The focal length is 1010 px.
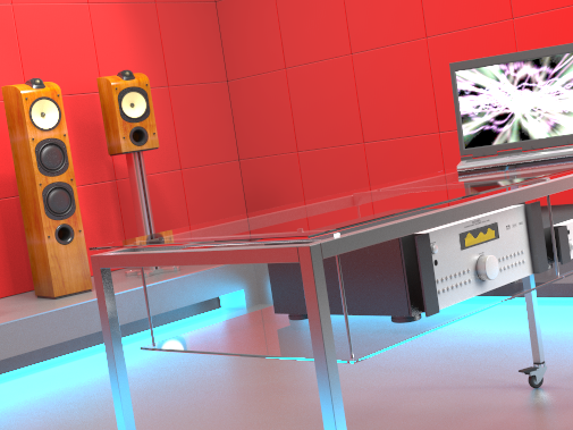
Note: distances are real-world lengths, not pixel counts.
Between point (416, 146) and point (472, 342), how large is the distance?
1.90 metres

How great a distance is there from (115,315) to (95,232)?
3708 mm

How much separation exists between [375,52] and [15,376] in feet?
8.59

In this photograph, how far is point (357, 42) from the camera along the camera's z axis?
5613 mm

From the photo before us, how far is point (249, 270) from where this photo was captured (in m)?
5.26

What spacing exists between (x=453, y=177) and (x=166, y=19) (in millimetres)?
3913

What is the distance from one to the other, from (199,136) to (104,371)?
2.31 metres

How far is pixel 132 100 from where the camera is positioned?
5079mm

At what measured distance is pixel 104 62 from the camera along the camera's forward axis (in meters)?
5.62

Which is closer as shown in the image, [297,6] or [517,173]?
[517,173]

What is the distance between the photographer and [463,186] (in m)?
2.05

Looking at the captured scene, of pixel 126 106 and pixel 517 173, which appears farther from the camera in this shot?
pixel 126 106

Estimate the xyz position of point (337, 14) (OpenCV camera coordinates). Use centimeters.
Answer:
(28, -113, 568)

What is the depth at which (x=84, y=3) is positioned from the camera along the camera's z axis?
18.2 ft

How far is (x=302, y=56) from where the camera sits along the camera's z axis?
5.89 metres

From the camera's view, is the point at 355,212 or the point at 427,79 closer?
the point at 355,212

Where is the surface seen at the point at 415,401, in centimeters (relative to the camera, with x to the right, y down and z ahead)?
(39, 56, 306)

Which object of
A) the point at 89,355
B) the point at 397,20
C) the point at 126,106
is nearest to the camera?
the point at 89,355

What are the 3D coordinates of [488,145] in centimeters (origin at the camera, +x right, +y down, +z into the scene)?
(54, -18, 273)

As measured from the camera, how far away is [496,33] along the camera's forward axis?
16.6ft

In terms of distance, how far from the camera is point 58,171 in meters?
4.72

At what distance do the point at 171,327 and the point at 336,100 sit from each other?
1.69 meters

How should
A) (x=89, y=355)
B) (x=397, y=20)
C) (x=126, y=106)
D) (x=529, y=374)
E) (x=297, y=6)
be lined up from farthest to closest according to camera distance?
(x=297, y=6) > (x=397, y=20) > (x=126, y=106) > (x=89, y=355) > (x=529, y=374)
